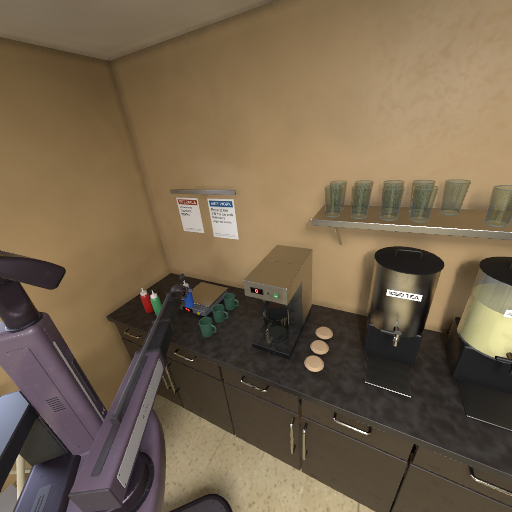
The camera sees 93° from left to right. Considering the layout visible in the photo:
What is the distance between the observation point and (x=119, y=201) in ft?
5.50

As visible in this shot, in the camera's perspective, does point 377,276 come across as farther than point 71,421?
Yes

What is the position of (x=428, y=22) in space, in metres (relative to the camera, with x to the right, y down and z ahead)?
(0.610, -0.825, 0.846)

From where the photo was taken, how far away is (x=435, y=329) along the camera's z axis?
1314 millimetres

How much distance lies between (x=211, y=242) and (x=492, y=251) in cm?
155.9

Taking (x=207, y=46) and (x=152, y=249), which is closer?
(x=207, y=46)

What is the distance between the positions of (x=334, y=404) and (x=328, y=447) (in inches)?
15.53

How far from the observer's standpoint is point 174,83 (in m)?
1.37

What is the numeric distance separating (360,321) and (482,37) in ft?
4.24

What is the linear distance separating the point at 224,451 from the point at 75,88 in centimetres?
247.0

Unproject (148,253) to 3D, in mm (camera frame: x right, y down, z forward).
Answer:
(-874, -20, 1948)

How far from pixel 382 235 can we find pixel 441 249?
25.9 centimetres

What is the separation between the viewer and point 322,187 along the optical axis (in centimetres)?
125.6

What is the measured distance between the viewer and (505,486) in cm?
82.8

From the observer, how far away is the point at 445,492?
973 mm

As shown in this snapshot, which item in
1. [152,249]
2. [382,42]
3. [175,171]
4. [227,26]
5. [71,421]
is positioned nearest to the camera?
[71,421]

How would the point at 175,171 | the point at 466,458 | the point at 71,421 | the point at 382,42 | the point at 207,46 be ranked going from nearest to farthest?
the point at 71,421, the point at 466,458, the point at 382,42, the point at 207,46, the point at 175,171

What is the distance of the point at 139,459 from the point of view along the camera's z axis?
2.227 feet

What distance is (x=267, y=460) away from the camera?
1.60 m

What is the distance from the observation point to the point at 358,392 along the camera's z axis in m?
1.05

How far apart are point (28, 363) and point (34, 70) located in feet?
4.77

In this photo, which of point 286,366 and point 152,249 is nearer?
point 286,366

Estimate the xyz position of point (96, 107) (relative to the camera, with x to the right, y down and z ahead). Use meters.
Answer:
(-0.979, -0.912, 1.470)
